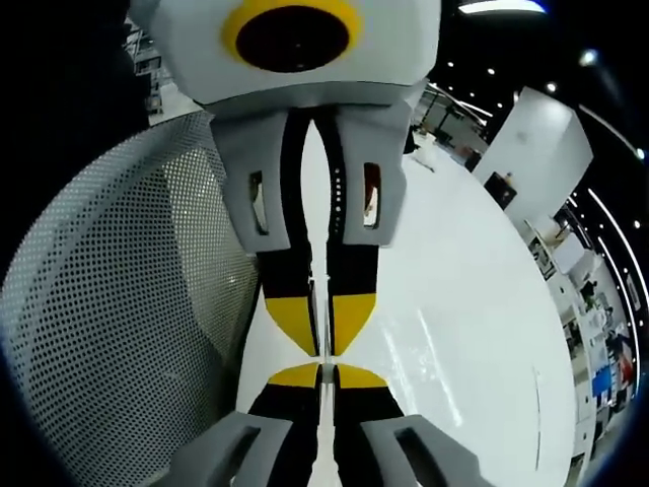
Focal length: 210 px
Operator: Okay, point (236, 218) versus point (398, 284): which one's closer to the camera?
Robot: Comparing point (236, 218) with point (398, 284), the nearer to the camera is point (236, 218).
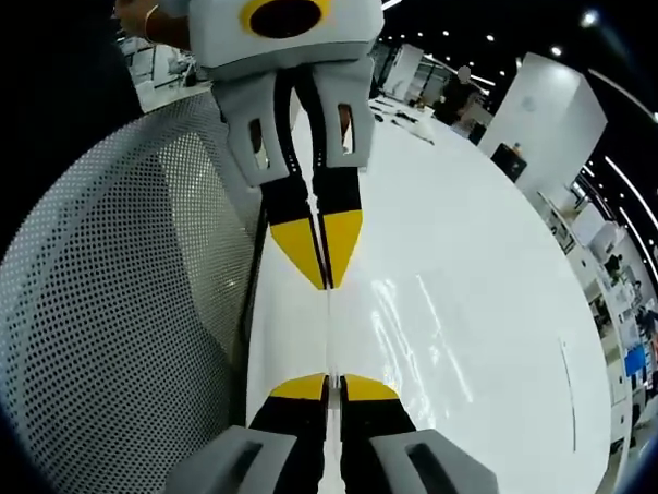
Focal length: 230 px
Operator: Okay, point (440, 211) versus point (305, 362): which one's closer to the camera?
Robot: Comparing point (440, 211) with point (305, 362), the nearer to the camera is point (305, 362).
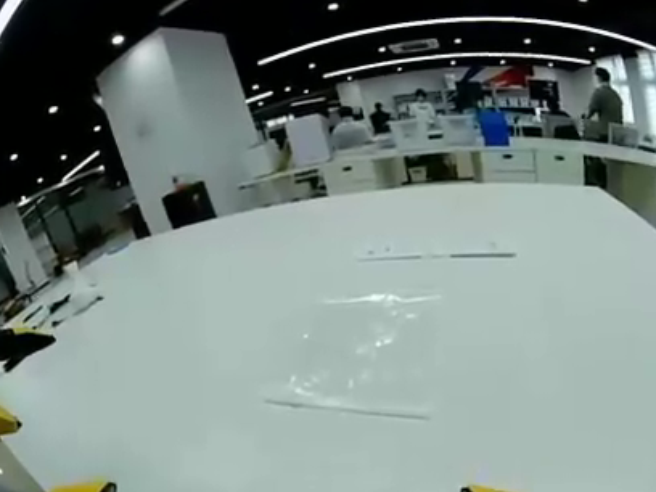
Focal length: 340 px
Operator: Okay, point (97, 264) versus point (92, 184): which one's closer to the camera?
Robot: Comparing point (97, 264) with point (92, 184), the nearer to the camera is point (97, 264).
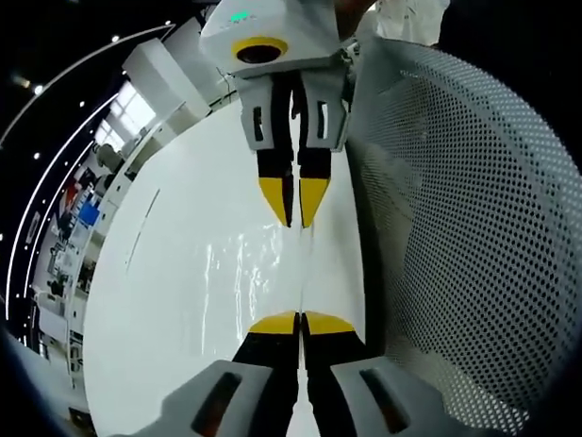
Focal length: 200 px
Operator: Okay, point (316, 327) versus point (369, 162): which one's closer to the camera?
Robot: Comparing point (316, 327) with point (369, 162), the nearer to the camera is point (316, 327).
